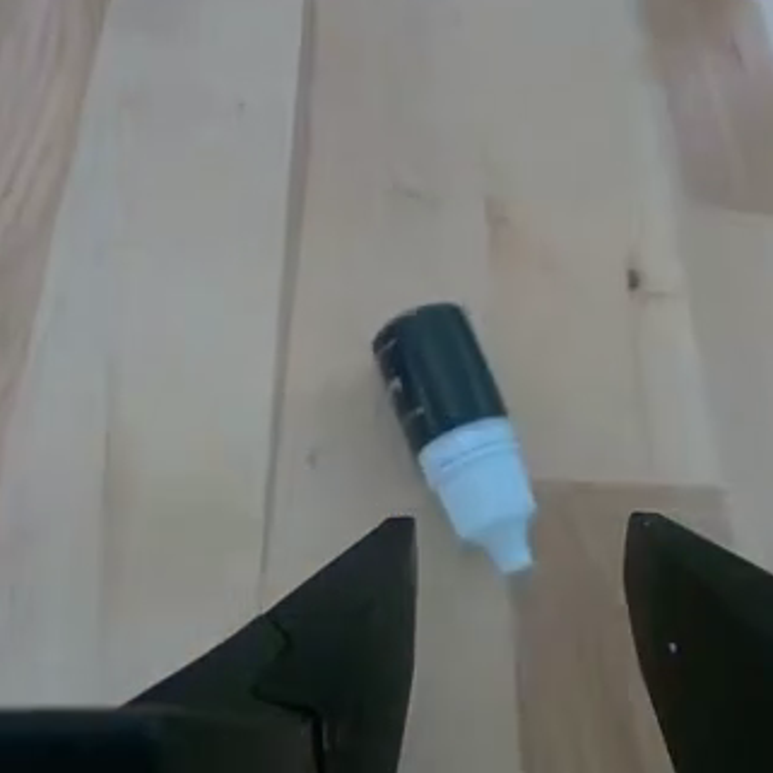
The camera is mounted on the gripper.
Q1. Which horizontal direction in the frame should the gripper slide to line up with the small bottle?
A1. left

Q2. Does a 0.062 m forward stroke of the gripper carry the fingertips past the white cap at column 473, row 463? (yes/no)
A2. yes

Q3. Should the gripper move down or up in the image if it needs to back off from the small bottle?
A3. down

